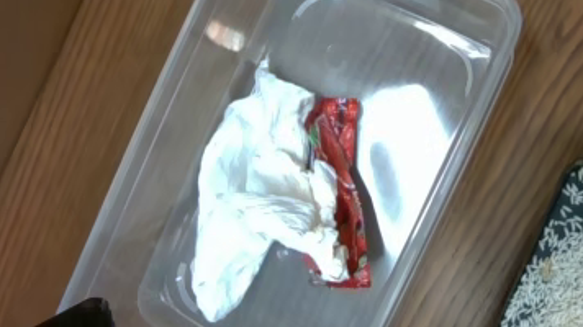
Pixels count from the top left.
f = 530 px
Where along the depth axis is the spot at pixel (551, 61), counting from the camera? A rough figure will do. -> 351 mm
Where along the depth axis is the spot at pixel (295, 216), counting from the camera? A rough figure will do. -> 350 mm
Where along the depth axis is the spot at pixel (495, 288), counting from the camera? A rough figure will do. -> 367 mm
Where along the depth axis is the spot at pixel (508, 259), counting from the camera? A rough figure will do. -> 363 mm
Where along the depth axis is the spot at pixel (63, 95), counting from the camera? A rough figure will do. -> 497 mm
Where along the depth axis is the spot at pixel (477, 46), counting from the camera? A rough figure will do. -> 364 mm
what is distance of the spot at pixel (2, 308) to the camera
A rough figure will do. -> 519 mm
